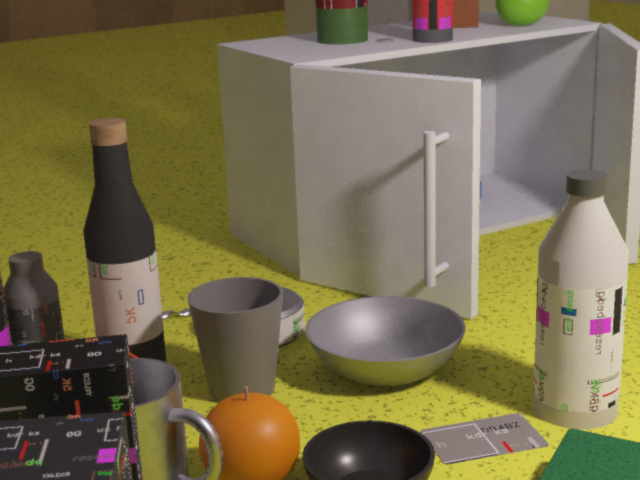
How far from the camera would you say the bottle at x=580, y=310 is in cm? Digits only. 77.0
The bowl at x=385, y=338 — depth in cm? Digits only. 95.3
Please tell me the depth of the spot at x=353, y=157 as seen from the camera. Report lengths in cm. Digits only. 103.2
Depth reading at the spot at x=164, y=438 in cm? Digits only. 69.2
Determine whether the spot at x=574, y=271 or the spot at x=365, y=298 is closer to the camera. spot at x=574, y=271
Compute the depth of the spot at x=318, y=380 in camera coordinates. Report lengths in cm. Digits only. 89.9
